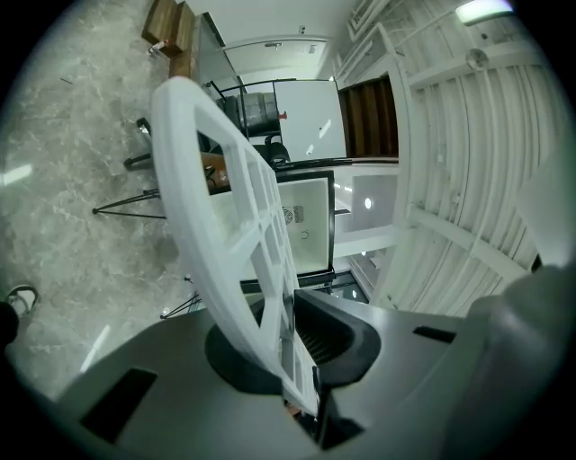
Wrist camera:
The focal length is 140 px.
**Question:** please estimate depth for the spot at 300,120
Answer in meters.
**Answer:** ~1.490 m

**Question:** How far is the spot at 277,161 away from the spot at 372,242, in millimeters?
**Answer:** ~1505 mm

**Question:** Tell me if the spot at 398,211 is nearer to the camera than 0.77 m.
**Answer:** Nope

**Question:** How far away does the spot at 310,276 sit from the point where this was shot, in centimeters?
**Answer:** ~54.6 cm

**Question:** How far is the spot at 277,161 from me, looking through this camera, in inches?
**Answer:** ~37.6 in

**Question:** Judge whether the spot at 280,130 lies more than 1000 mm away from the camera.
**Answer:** Yep

